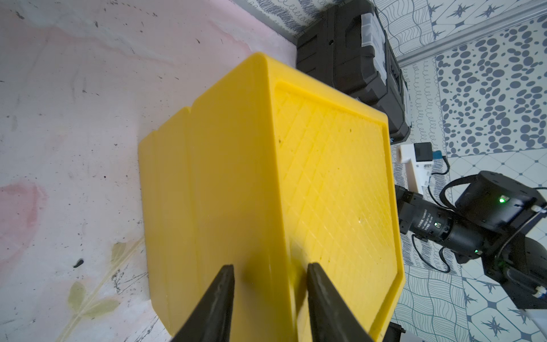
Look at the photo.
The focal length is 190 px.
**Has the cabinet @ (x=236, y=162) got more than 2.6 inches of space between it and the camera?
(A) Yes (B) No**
A

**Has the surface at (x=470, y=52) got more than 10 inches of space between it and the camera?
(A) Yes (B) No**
A

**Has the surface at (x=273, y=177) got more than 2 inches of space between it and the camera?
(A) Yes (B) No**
A

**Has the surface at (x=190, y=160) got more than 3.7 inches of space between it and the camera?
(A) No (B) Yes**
B

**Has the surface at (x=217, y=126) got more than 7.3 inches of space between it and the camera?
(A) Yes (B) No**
B

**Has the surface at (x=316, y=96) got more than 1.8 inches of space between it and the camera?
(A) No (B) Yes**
B

